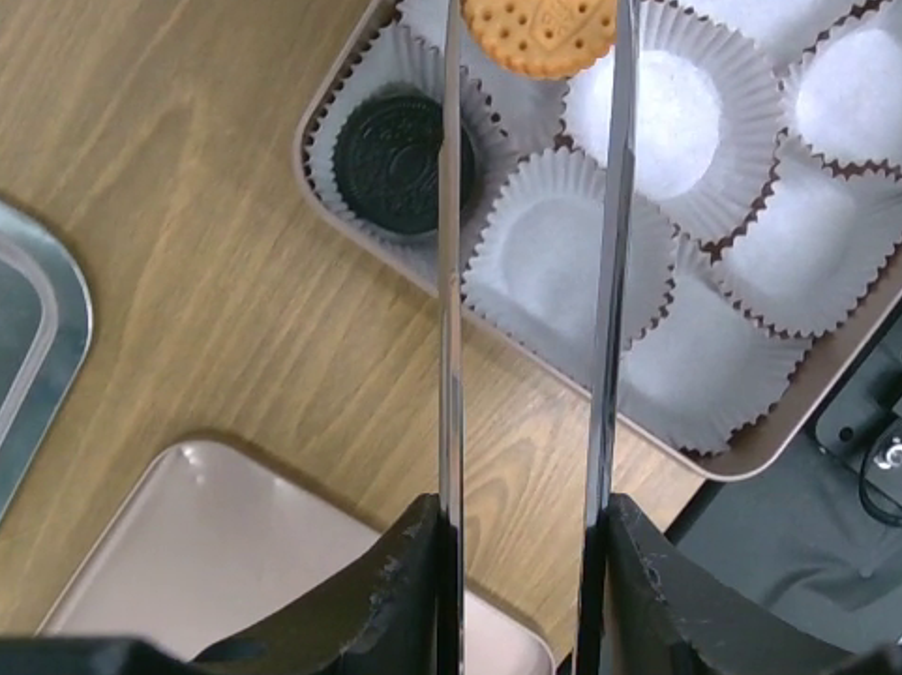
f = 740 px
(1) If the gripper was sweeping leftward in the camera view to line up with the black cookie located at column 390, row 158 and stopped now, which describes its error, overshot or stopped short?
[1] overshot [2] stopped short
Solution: 2
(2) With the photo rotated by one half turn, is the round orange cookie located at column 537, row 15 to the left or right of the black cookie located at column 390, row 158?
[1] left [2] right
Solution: 1
